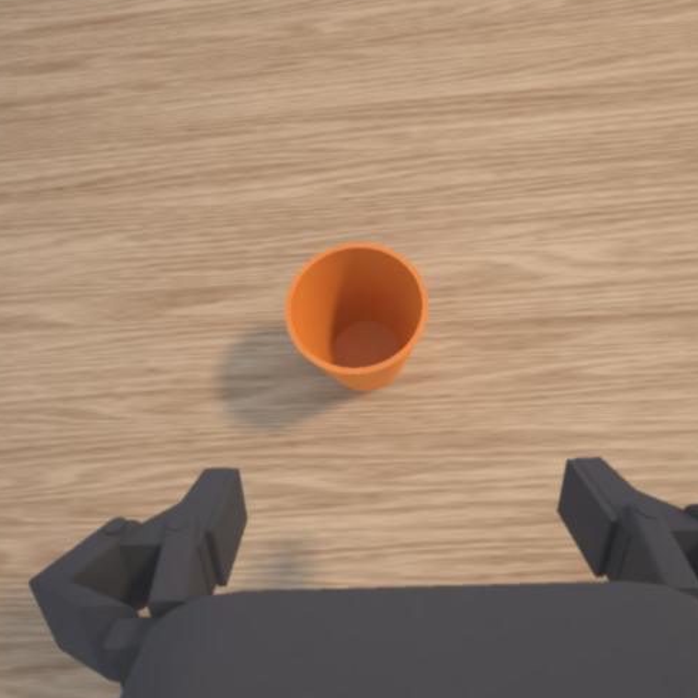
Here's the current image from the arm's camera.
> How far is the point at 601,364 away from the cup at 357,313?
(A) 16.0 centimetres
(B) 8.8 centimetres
(A) 16.0 centimetres
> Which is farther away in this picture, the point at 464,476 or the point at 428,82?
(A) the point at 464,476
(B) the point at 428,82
(B) the point at 428,82
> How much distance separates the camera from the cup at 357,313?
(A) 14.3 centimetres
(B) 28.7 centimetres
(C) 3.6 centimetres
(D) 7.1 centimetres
(B) 28.7 centimetres
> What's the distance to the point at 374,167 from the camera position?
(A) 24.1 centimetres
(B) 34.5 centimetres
(B) 34.5 centimetres
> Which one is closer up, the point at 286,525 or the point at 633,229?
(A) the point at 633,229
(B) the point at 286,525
(B) the point at 286,525
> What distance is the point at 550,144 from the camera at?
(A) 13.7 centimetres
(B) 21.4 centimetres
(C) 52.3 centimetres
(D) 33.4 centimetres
(D) 33.4 centimetres
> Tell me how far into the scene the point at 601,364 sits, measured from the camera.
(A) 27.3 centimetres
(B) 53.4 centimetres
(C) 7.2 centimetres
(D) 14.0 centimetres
(A) 27.3 centimetres
